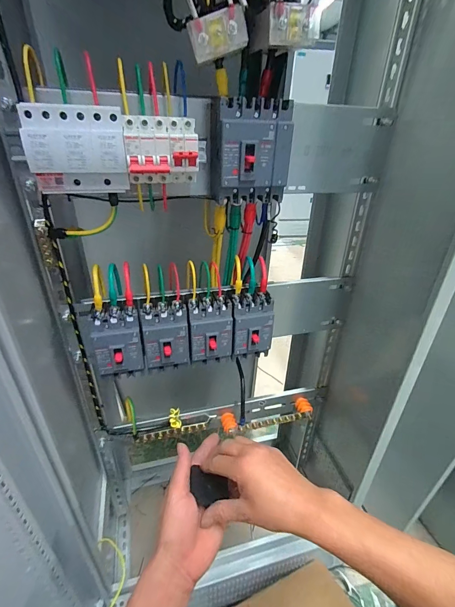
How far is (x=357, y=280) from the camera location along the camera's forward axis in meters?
0.647

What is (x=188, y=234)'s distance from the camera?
29.33 inches

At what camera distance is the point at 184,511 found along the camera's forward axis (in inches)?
14.50

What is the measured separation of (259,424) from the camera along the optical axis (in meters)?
0.733

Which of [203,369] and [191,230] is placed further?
[203,369]

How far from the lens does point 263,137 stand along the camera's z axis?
406mm

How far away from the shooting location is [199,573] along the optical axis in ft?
1.170

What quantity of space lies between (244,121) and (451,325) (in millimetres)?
582

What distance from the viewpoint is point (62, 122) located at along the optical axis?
354 mm

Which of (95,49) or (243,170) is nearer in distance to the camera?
(243,170)

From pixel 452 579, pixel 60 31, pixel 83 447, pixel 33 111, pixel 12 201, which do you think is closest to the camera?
pixel 452 579

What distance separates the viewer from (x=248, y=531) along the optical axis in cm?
90.2

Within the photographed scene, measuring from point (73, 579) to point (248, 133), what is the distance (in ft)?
2.575

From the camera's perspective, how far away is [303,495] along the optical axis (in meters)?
0.349

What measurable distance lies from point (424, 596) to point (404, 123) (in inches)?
24.27

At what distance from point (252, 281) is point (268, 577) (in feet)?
2.452

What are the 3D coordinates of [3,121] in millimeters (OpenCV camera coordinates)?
(-278, -226, 383)

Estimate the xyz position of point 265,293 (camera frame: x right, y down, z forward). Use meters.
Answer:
(0.070, -0.019, 0.568)

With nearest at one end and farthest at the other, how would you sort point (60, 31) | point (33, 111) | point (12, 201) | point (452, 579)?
point (452, 579), point (33, 111), point (12, 201), point (60, 31)

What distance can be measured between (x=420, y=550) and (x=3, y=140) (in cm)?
65.8

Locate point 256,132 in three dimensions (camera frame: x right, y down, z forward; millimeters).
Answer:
(37, -222, 402)

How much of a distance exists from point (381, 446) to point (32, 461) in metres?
0.593

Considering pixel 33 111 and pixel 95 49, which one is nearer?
pixel 33 111
